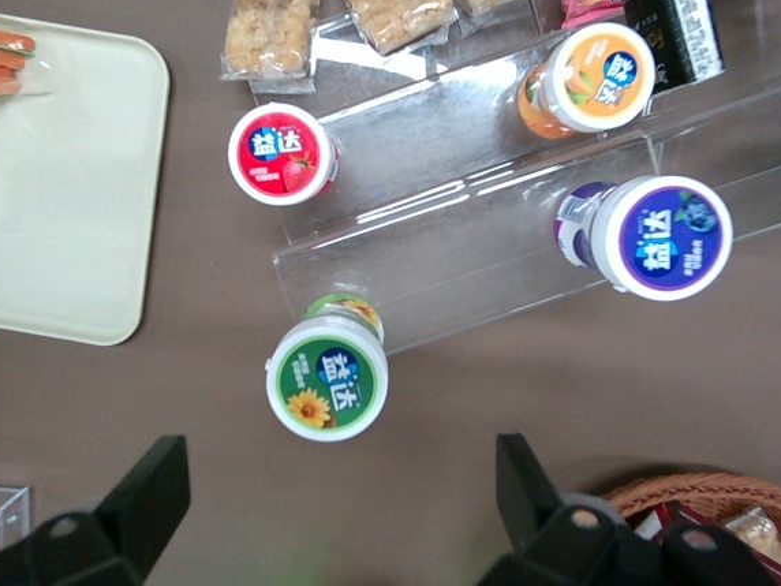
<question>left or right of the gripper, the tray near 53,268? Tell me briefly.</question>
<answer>Left!</answer>
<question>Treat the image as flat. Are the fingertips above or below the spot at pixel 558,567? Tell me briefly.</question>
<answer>The fingertips appear above the spot at pixel 558,567 in the image.</answer>
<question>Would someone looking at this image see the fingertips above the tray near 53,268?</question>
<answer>No</answer>
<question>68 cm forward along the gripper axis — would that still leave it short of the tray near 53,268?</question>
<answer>No</answer>
